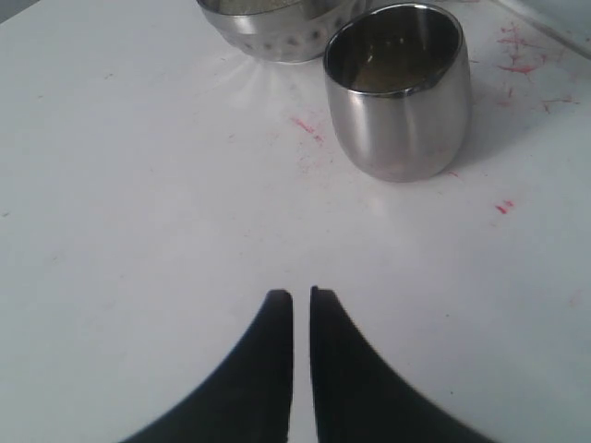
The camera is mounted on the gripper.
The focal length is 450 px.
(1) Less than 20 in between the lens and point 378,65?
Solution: yep
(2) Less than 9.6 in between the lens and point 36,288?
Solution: nope
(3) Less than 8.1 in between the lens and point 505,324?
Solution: nope
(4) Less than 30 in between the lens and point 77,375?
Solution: yep
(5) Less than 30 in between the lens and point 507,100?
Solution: yep
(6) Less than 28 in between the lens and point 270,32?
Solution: yep
